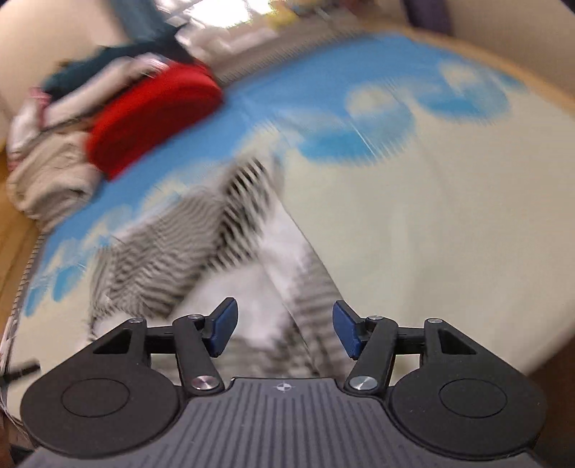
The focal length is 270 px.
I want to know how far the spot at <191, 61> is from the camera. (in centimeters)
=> 90.8 cm.
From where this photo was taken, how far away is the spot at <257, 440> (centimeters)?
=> 4.0 cm.
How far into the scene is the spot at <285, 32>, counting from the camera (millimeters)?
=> 1063 mm.
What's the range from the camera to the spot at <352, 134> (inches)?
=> 20.4 in.
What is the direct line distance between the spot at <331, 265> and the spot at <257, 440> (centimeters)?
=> 31.5 cm.
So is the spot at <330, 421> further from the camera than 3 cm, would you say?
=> Yes.
